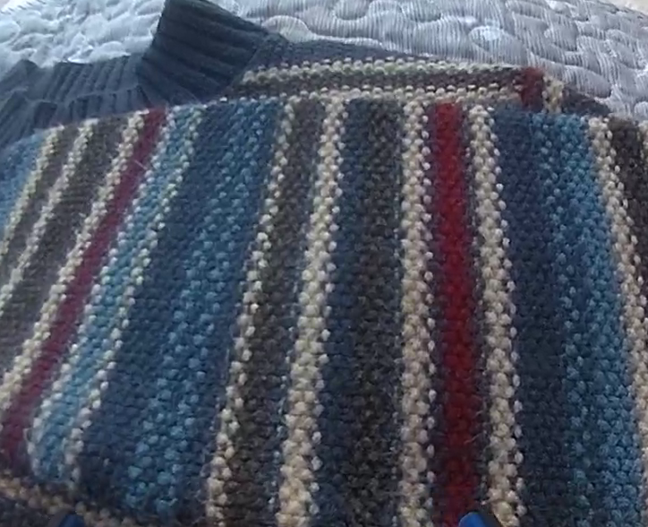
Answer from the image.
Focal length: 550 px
From where the picture was taken, the spot at pixel (x=363, y=412) is about 0.13m away.
Straight-line distance, the spot at pixel (x=551, y=295) to the spot at pixel (x=226, y=52): 0.16m.
Measured from the camera, the spot at pixel (x=551, y=295) is 0.15m away.
The estimated distance from the spot at pixel (x=107, y=204) to the spot at pixel (x=569, y=283) is 0.15m.
The camera depth at the spot at pixel (x=170, y=59) is 0.23m.
Of the spot at pixel (x=107, y=204) and the spot at pixel (x=569, y=283), nearest the camera position is the spot at pixel (x=569, y=283).
